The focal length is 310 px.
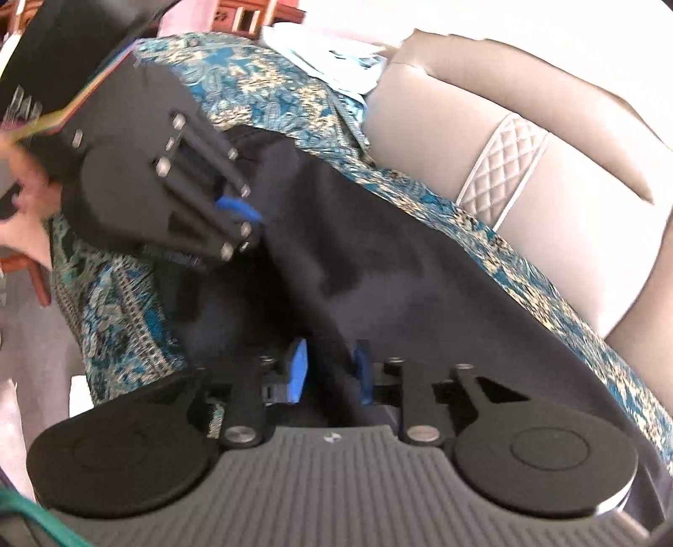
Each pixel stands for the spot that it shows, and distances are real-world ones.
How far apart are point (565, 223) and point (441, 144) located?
10.52 inches

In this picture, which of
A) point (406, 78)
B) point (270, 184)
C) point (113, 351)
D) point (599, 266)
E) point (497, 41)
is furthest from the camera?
point (406, 78)

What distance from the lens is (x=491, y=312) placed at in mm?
243

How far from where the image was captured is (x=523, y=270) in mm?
431

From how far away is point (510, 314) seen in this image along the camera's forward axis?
0.243 meters

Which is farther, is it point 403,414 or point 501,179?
point 501,179

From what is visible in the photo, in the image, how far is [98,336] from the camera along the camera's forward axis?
0.173 meters

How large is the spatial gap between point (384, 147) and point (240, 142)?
0.349 metres

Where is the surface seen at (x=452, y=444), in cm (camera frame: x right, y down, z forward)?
(2.4, 3.6, 5.3)

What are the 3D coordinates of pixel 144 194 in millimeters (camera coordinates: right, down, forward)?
(-74, -29, 104)

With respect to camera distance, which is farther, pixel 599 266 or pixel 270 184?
pixel 599 266

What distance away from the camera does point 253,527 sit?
0.033 m

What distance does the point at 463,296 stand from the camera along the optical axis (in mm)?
251

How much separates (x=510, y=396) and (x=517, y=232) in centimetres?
47.9

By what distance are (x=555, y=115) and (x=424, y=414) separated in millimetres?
620

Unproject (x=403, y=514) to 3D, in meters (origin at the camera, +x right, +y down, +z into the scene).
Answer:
(0.011, 0.038, 0.036)

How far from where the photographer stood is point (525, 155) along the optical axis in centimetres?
43.8

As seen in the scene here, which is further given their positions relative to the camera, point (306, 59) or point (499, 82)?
point (306, 59)

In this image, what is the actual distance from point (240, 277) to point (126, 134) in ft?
0.382

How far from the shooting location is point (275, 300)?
18.0 cm

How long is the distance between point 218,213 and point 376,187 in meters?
0.356

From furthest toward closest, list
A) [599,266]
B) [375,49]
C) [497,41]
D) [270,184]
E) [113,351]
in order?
[375,49] > [497,41] > [599,266] > [270,184] > [113,351]

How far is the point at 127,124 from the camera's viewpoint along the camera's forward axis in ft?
0.339
